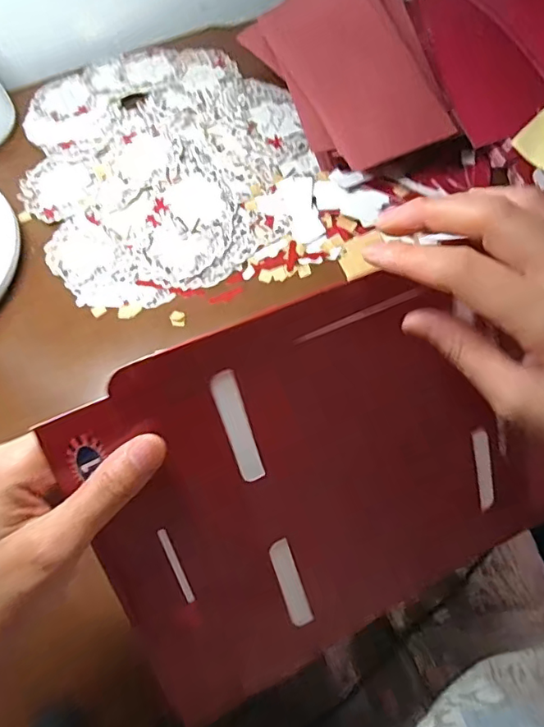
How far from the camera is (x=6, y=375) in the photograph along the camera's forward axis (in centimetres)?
40.0

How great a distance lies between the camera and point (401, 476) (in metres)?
0.30

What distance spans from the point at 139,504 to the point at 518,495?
230mm

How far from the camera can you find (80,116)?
479mm

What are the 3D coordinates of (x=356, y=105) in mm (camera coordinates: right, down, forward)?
(68, -207, 417)

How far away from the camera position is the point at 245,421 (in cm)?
24.1

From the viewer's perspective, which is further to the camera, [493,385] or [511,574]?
[511,574]

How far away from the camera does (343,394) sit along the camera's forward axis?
0.893 feet

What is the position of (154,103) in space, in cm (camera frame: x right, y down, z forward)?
(-10.7, -23.7, 47.7)

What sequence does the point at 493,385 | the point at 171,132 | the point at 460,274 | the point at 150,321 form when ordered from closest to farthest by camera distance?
1. the point at 460,274
2. the point at 493,385
3. the point at 150,321
4. the point at 171,132

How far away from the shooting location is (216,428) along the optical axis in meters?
0.23

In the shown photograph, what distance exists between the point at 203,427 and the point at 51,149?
14.17 inches

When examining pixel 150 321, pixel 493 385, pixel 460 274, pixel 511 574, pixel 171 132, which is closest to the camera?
pixel 460 274

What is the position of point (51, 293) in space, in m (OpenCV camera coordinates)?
(-0.174, -0.055, 0.421)

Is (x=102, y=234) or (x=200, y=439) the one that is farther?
(x=102, y=234)

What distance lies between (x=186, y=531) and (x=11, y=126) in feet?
1.40

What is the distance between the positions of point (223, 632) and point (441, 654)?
250mm

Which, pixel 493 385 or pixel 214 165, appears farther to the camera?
pixel 214 165

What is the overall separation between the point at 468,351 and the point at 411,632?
1.087ft

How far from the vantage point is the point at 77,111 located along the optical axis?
48.2cm

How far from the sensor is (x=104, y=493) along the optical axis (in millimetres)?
207

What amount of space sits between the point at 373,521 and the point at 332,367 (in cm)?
9.7

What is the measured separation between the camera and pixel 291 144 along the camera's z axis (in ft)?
1.50
